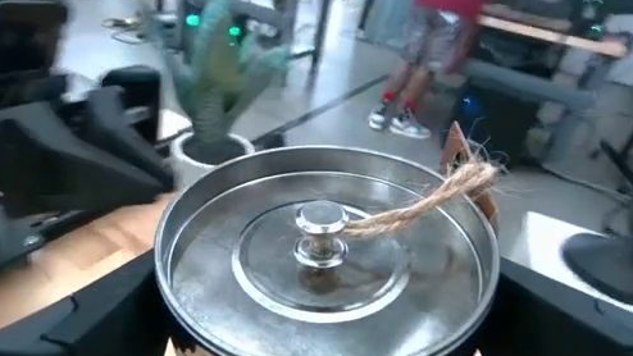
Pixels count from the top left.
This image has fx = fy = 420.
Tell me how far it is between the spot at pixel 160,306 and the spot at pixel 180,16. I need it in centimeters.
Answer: About 372.5 centimeters
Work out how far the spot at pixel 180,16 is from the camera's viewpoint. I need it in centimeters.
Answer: About 337.6 centimeters
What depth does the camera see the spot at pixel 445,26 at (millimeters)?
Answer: About 2372 millimeters
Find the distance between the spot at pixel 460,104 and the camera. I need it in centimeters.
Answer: About 267.8 centimeters
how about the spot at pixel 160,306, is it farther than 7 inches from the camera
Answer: No
